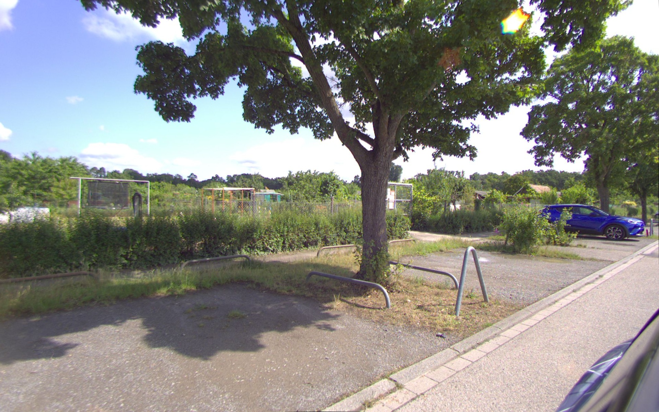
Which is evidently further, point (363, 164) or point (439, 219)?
point (439, 219)

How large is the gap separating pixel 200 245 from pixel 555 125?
58.2 feet

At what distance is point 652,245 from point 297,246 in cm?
1311

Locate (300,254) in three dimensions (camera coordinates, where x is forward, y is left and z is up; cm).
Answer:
(988, 71, -146)

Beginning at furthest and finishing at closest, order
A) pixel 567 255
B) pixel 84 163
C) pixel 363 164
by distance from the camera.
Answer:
pixel 84 163 → pixel 567 255 → pixel 363 164

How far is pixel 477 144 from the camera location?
5885 millimetres

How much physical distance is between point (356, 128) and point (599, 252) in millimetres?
9913

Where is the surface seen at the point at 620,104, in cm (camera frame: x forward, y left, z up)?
(1674, -1453, 462)

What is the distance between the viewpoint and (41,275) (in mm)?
6527

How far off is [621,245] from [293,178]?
45522 millimetres

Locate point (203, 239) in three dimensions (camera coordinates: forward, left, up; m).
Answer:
(8.68, 3.09, -0.93)

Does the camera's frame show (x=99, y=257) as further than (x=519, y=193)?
No

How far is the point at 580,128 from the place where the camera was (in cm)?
1634

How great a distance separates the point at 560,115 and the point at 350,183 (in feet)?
110

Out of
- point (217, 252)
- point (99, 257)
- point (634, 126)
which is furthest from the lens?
point (634, 126)

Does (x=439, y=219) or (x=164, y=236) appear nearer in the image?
(x=164, y=236)

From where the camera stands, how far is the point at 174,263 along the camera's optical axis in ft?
26.6

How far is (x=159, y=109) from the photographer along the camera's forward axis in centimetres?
620

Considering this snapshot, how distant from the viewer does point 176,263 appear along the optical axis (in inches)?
321

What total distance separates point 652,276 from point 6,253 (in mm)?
12947

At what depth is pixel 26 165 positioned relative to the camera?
94.0ft

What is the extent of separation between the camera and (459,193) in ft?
100

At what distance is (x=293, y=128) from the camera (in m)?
8.08
